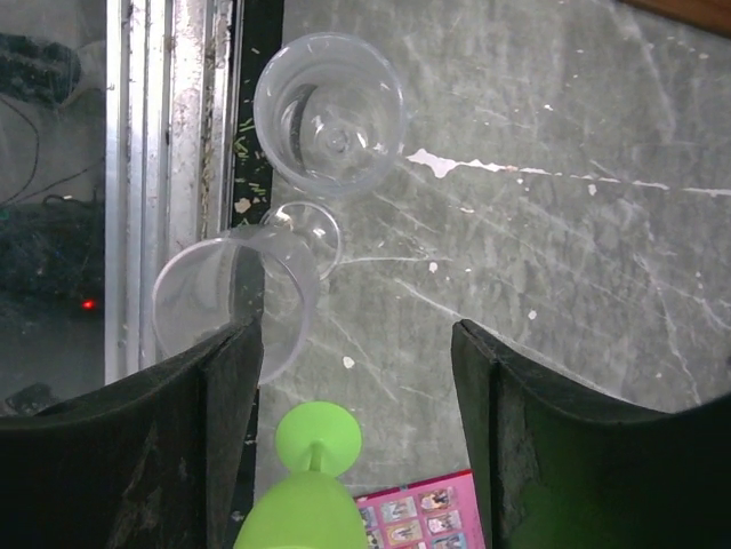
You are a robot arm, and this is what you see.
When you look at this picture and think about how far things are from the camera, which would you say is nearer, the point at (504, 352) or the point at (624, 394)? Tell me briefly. The point at (504, 352) is nearer.
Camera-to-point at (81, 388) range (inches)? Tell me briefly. 14.6 inches from the camera.
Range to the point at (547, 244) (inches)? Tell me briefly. About 14.4 inches.
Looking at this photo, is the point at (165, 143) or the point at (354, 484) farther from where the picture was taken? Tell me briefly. I'd go with the point at (354, 484).
